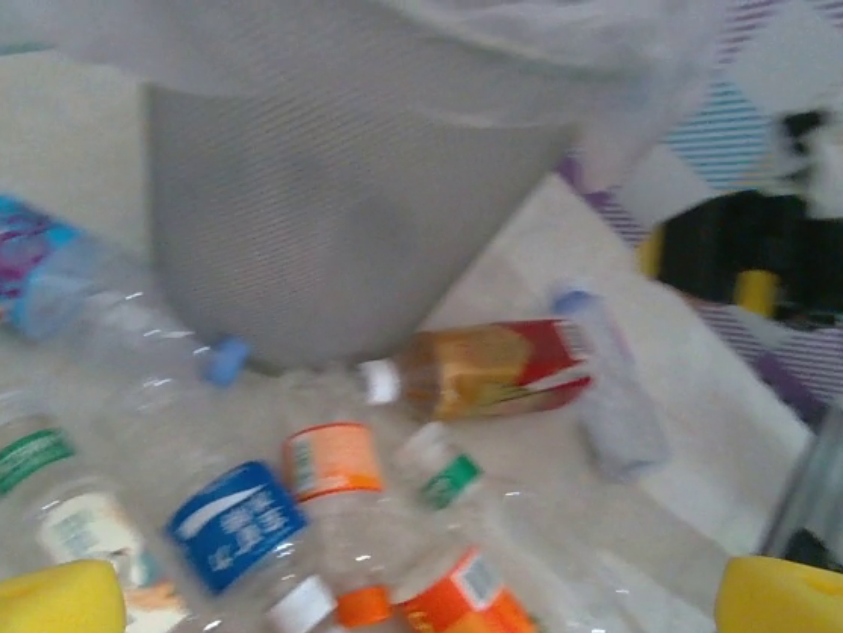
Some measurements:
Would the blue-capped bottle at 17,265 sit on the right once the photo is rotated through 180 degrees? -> Yes
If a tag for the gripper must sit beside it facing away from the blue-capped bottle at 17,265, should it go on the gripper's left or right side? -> Right
